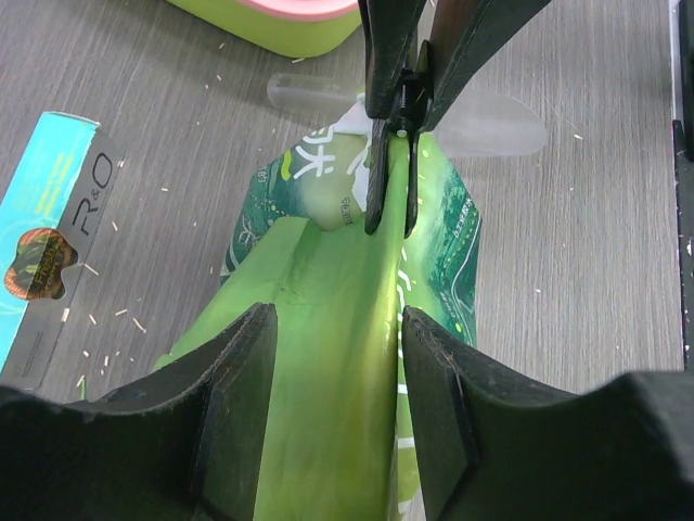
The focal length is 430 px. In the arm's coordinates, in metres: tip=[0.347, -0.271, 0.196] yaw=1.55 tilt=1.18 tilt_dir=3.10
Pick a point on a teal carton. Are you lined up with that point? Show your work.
Teal carton: pixel (49, 244)
Where the gripper would land if lowered straight down: (336, 322)
Gap right in the picture ≈ -0.184 m
Gap up in the picture ≈ 0.067 m
Picture right, in the arm's axes = (cos(yaw), sin(yaw)) = (cos(1.55), sin(1.55)) = (0.021, 1.000)
Picture up, in the arm's axes = (-sin(yaw), cos(yaw)) = (-1.000, 0.021)
Move = gap right × picture right + gap up × picture up = -0.184 × (0.021, 1.000) + 0.067 × (-1.000, 0.021) = (-0.071, -0.183) m
Goal = tip + move = (0.347, -0.271) + (-0.071, -0.183) = (0.276, -0.454) m
Distance to move = √((-0.071)² + (-0.183)²) = 0.196 m
Lined up (within 0.02 m)? 0.196 ≥ 0.02, so no
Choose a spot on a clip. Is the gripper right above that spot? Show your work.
Clip: pixel (395, 358)
Where the gripper would land if lowered straight down: (336, 322)
Gap right in the picture ≈ 0.018 m
Gap up in the picture ≈ -0.016 m
Picture right, in the arm's axes = (cos(yaw), sin(yaw)) = (cos(1.55), sin(1.55)) = (0.021, 1.000)
Picture up, in the arm's axes = (-sin(yaw), cos(yaw)) = (-1.000, 0.021)
Move = gap right × picture right + gap up × picture up = 0.018 × (0.021, 1.000) + (-0.016) × (-1.000, 0.021) = (0.016, 0.018) m
Goal = tip + move = (0.347, -0.271) + (0.016, 0.018) = (0.363, -0.253) m
Distance to move = √(0.016² + 0.018²) = 0.024 m
Lined up (within 0.02 m)? 0.024 ≥ 0.02, so no
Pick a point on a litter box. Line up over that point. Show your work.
Litter box: pixel (271, 22)
Where the gripper would land if lowered straight down: (336, 322)
Gap right in the picture ≈ -0.048 m
Gap up in the picture ≈ 0.248 m
Picture right, in the arm's axes = (cos(yaw), sin(yaw)) = (cos(1.55), sin(1.55)) = (0.021, 1.000)
Picture up, in the arm's axes = (-sin(yaw), cos(yaw)) = (-1.000, 0.021)
Move = gap right × picture right + gap up × picture up = -0.048 × (0.021, 1.000) + 0.248 × (-1.000, 0.021) = (-0.249, -0.043) m
Goal = tip + move = (0.347, -0.271) + (-0.249, -0.043) = (0.098, -0.314) m
Distance to move = √((-0.249)² + (-0.043)²) = 0.253 m
Already lined up (within 0.02 m)? 0.253 ≥ 0.02, so no
